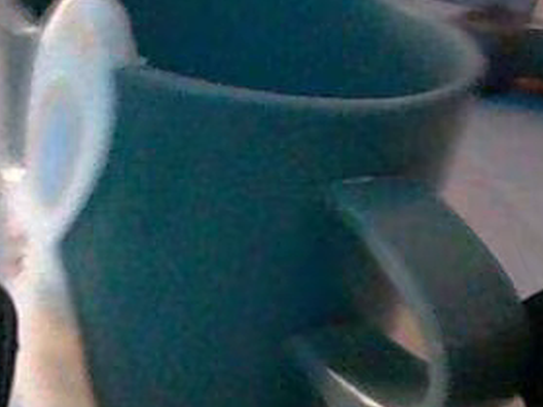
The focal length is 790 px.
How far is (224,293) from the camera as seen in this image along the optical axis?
0.346 ft

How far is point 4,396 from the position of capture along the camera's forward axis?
0.091 metres

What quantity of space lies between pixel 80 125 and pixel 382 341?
0.159ft

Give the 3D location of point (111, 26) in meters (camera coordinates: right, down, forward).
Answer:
(-0.020, -0.022, 0.101)

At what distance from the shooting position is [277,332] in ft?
0.355

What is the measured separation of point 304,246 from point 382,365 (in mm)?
18

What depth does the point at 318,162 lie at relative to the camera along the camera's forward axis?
9.9 cm

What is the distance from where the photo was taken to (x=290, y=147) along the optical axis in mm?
97

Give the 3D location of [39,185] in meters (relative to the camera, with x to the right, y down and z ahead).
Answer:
(-0.033, -0.002, 0.112)

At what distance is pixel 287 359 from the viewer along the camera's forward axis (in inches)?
4.37

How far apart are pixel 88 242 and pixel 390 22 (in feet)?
0.268

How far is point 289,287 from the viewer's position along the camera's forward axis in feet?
0.345

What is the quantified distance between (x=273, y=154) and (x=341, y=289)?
22 mm

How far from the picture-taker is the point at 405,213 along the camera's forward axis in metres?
0.094

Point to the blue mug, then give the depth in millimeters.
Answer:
(218, 217), 101 millimeters
